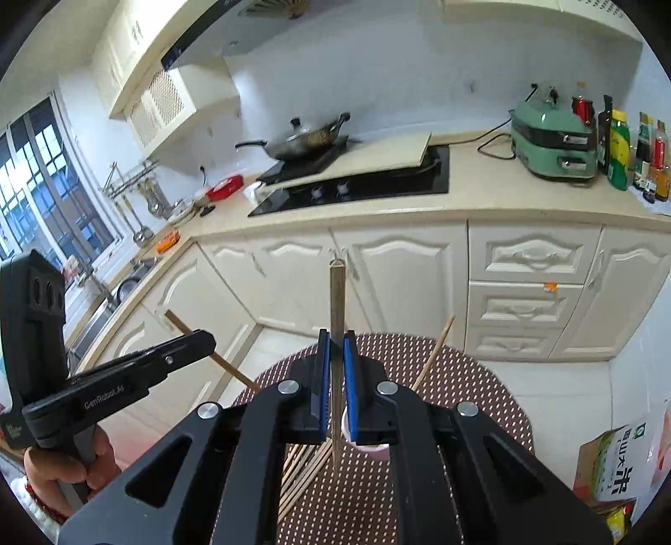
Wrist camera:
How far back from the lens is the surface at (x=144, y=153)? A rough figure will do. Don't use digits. one hundred twenty-four centimetres
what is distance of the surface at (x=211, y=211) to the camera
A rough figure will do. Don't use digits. one hundred thirty-six centimetres
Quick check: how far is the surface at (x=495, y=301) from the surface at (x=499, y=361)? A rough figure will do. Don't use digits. forty-three centimetres
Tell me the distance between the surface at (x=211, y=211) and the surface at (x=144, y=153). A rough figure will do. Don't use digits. seventy-three centimetres
